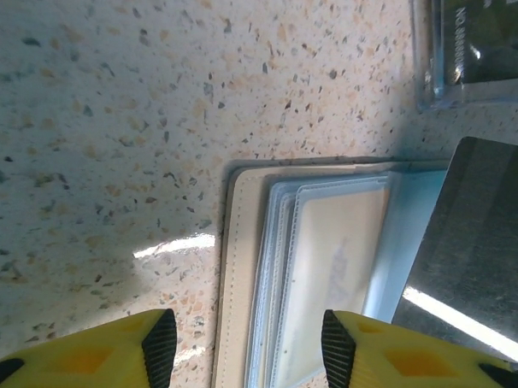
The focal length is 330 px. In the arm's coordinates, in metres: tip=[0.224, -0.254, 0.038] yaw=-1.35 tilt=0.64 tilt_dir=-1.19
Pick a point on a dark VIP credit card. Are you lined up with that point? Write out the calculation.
Dark VIP credit card: at (479, 27)
Spot straight below the gripper: (200, 279)
Error right in the image ≈ 0.116 m
Error up in the image ≈ 0.083 m
Image right, in the arm's axes = (cos(yaw), sin(yaw)) = (cos(-1.35), sin(-1.35)) = (0.219, -0.976)
Image up, in the arm's axes = (-sin(yaw), cos(yaw)) = (0.976, 0.219)
Move = error right × image right + error up × image up = 0.116 × (0.219, -0.976) + 0.083 × (0.976, 0.219) = (0.106, -0.095) m
Target = tip + move = (0.224, -0.254) + (0.106, -0.095) = (0.330, -0.349) m
Distance to move = √(0.106² + (-0.095)²) = 0.142 m
Lined up (within 0.02 m)? 0.142 ≥ 0.02, so no
